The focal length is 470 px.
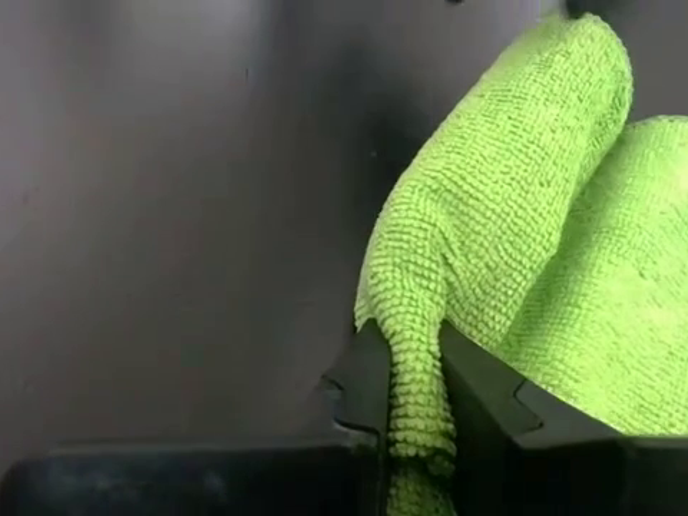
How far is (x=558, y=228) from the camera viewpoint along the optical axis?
0.384 ft

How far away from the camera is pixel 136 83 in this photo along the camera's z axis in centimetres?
17.4

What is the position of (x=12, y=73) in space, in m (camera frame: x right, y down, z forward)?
(-0.120, -0.067, 0.172)

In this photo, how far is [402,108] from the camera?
0.18 metres

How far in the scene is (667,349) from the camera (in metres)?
0.13

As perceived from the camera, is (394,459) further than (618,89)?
No

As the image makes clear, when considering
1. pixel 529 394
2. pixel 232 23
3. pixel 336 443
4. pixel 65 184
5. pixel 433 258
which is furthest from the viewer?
pixel 232 23

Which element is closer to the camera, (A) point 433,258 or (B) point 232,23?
(A) point 433,258

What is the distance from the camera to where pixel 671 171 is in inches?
5.80

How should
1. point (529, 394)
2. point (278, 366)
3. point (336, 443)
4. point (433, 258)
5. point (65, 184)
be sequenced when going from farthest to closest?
1. point (65, 184)
2. point (278, 366)
3. point (433, 258)
4. point (529, 394)
5. point (336, 443)

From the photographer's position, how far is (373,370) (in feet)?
0.26

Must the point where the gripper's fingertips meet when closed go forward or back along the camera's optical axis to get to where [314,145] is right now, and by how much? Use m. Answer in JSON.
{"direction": "forward", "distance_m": 0.055}

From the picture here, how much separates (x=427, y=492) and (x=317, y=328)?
0.188 feet

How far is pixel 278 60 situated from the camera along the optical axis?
18.7 centimetres

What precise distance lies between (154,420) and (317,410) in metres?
0.07

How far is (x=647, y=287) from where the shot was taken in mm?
133

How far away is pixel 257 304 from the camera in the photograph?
13.1 cm

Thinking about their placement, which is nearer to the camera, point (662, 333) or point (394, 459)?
point (394, 459)

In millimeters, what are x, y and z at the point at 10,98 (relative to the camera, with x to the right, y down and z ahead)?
(-116, -56, 166)

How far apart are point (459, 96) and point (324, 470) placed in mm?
175

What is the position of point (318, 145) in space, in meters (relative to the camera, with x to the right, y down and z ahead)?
(-0.009, -0.039, 0.164)

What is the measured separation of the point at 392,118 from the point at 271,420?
115 millimetres

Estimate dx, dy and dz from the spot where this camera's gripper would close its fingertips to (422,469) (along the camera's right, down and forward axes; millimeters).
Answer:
(-2, 17, -30)

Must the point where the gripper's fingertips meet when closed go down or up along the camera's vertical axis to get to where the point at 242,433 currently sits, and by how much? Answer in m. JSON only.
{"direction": "down", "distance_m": 0.023}

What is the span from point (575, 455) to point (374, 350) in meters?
0.05

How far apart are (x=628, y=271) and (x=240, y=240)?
11.5 centimetres

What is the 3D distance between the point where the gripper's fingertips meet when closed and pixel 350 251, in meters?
0.04
